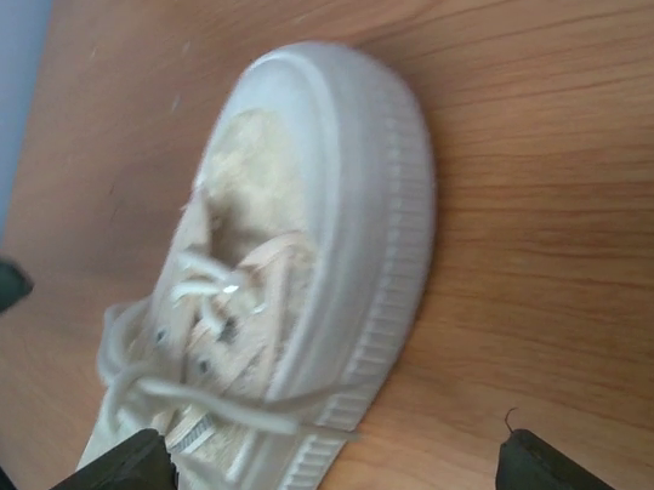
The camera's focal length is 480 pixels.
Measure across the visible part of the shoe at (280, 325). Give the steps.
Real size: about 9.6 cm
Endpoints: (166, 260), (381, 383)
Apparent size = sqrt((381 - 166)^2 + (383 - 260)^2) = 248 px
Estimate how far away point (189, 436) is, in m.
0.15
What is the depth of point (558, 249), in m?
0.14
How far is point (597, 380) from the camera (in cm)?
12.4
